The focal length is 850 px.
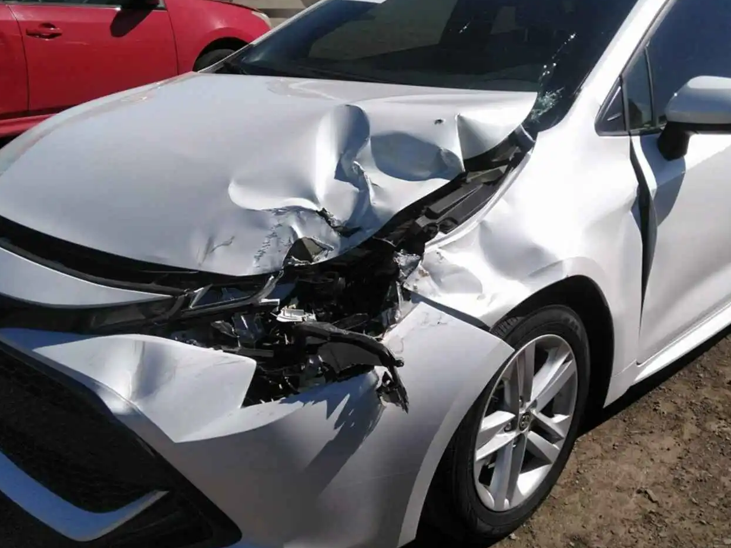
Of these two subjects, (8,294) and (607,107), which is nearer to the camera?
(8,294)

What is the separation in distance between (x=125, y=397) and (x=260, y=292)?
0.36 meters

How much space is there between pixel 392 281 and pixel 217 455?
541mm

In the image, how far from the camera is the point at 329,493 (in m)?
1.93

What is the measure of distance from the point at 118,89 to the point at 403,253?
16.3 ft

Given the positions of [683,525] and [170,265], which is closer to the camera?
[170,265]

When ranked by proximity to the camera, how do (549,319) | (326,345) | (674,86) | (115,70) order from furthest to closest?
(115,70) → (674,86) → (549,319) → (326,345)

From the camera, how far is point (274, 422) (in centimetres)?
183

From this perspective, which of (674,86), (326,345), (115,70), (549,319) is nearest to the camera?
(326,345)

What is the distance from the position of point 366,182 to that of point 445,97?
524mm

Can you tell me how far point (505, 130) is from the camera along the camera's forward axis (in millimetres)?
2276

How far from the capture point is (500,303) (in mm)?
2078

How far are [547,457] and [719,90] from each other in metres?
1.22

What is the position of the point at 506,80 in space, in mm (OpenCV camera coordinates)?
(455, -626, 2704)

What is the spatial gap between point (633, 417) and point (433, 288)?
1.47 metres

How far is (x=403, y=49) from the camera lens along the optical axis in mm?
3125

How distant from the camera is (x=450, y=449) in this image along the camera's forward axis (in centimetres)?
210

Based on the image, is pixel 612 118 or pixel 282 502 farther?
pixel 612 118

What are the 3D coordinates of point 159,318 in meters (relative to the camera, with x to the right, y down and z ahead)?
(-0.45, 0.10, 1.91)

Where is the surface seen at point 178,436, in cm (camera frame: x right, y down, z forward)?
(-39, 34, 180)

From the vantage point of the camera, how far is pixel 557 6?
2.89 m

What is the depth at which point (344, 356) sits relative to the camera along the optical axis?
1888 mm

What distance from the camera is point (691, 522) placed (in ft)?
8.40
